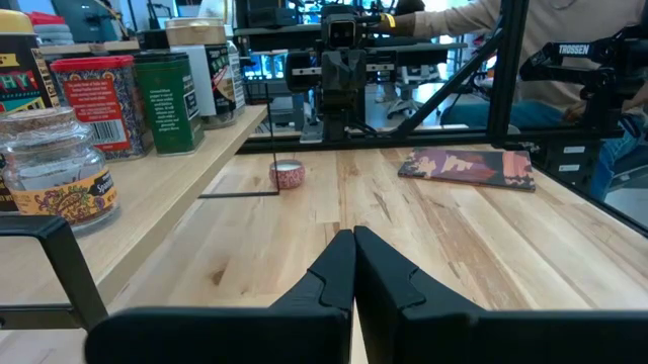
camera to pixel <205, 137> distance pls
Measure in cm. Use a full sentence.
The z-distance from the camera to pixel <205, 137> is 33.6 centimeters.
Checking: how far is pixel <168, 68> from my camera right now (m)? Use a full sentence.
The distance from the camera to pixel <168, 68> is 0.252 meters.
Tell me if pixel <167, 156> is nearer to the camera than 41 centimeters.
yes
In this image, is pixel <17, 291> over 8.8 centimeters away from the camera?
yes
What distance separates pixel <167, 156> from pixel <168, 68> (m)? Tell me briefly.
Straight-line distance, pixel <167, 156> to pixel <168, 68>: 0.073 meters.
